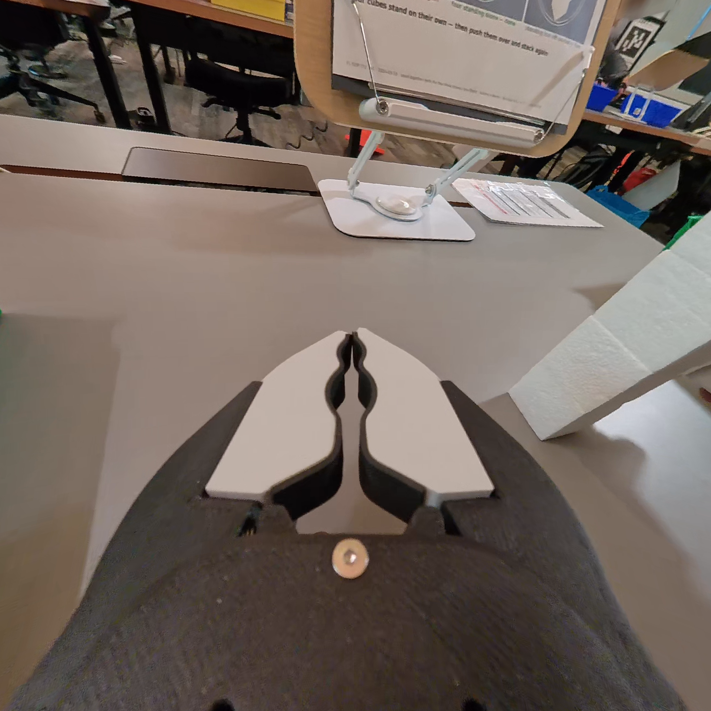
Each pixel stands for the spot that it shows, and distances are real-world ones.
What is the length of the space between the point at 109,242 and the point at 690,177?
3966 mm

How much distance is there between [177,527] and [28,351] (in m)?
0.25

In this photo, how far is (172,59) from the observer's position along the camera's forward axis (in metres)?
3.32

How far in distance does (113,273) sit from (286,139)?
2.96 meters

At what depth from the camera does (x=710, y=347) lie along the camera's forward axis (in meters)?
0.16

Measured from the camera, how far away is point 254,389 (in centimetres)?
9.3

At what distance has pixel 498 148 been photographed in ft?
1.13

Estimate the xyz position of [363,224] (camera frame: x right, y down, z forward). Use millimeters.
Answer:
(11, -181, 414)

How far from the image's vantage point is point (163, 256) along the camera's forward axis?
0.983ft

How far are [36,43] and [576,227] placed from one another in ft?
6.07

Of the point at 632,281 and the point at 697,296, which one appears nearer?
the point at 697,296

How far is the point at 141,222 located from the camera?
0.33 m

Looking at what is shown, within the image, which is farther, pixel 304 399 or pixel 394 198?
pixel 394 198

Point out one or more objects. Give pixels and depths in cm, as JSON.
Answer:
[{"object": "white base plate", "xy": [396, 215], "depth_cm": 44.3}, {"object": "printed sheet", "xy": [442, 77], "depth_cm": 28.9}, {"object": "laminated sheet", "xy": [527, 204], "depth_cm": 60.8}, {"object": "grey table", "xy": [269, 277], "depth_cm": 31.1}]

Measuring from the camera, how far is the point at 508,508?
0.200 feet

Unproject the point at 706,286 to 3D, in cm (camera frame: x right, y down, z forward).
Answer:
(17.4, -3.4, 14.8)

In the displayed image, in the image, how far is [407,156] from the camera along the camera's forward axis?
2.94 m

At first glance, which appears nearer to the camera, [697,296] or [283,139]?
[697,296]
